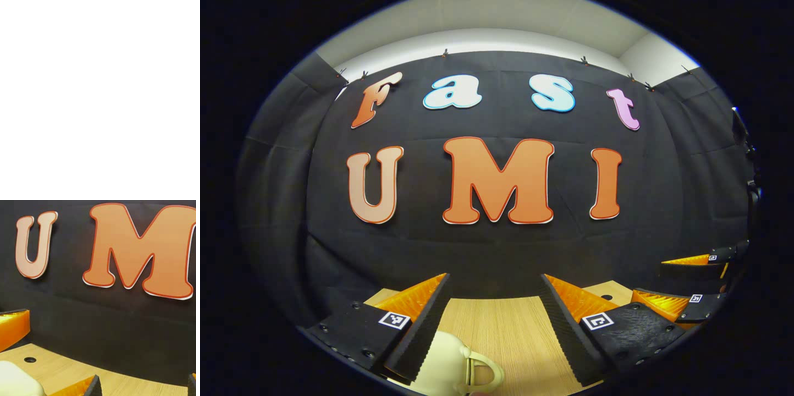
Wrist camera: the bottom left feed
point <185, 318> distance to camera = 51.1 centimetres
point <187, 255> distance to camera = 46.3 centimetres
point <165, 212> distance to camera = 46.8 centimetres
